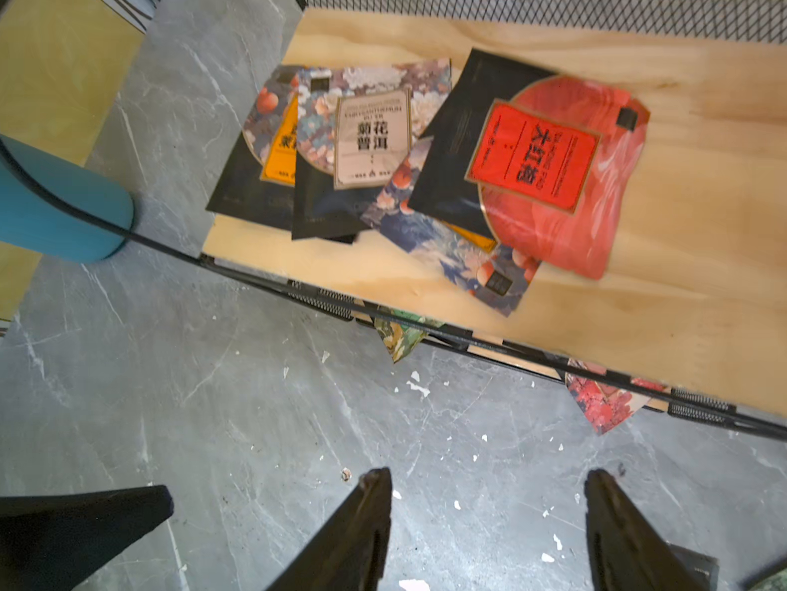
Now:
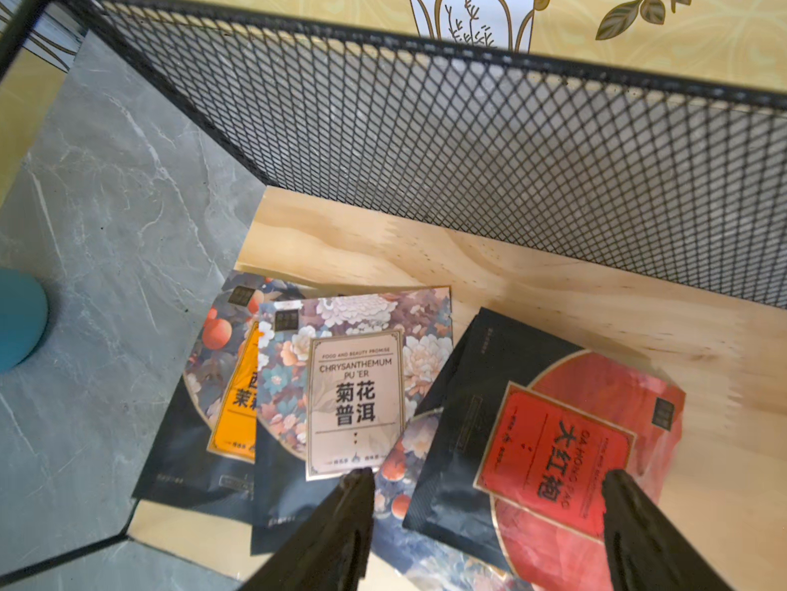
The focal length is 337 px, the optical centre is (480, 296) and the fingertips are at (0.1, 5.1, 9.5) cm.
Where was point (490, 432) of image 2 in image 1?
[478, 137]
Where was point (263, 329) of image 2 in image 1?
[301, 91]
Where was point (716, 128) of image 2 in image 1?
out of view
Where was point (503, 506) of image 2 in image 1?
[489, 191]
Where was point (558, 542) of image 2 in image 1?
[534, 214]
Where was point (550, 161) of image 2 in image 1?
out of view
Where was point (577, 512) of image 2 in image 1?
[549, 191]
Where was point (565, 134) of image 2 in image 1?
out of view
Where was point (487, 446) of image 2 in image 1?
[476, 148]
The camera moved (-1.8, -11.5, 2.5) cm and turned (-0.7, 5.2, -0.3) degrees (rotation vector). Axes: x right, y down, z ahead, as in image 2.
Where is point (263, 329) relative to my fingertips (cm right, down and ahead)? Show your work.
Match in image 1: (301, 91)
Lens distortion: small
Without the rotation = (301, 91) rotated by (0.7, -5.2, 0.3) degrees = (259, 73)
Disparity in y = 73 - 329 = -256 px
Pixels from centre = 73 - 296 = -223 px
Depth = (focal length × move down - pixels from centre × move ahead) / disparity = (337 × (-11.5) - (-223) × 2.5) / (-256) = (-3875.5 - (-557.5)) / (-256) = -3318 / (-256) = 13.0 cm
Right of the camera = (x - centre x) × depth / focal length = (263 - 480) × 13.0 / 337 = -8.4 cm
Down from the camera = (y - centre y) × depth / focal length = (329 - 296) × 13.0 / 337 = 1.3 cm
Offset = (right, down, depth) - fingertips = (-8.4, 1.3, 13.0) - (0.1, 5.1, 9.5) = (-8.5, -3.8, 3.5) cm
Would closing now pinch that exact spot? no
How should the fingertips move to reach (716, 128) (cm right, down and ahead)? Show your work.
Match in image 1: out of view, so can't triangulate
Estimated depth ≈ 7.6 cm
Right of the camera ≈ 5.3 cm
Down from the camera ≈ -3.6 cm
Offset = (right, down, depth) - fingertips = (5.3, -3.6, 7.6) - (0.1, 5.1, 9.5) = (5.2, -8.7, -1.9) cm
Would closing now pinch that exact spot? no
